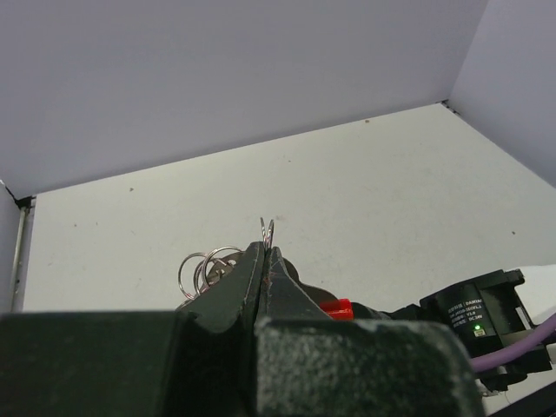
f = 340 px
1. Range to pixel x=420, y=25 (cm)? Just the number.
81.2
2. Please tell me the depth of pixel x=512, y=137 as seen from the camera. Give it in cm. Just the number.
88.3
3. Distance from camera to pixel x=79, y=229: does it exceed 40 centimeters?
yes
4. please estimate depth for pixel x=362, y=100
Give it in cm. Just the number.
91.0
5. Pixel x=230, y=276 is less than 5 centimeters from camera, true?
no
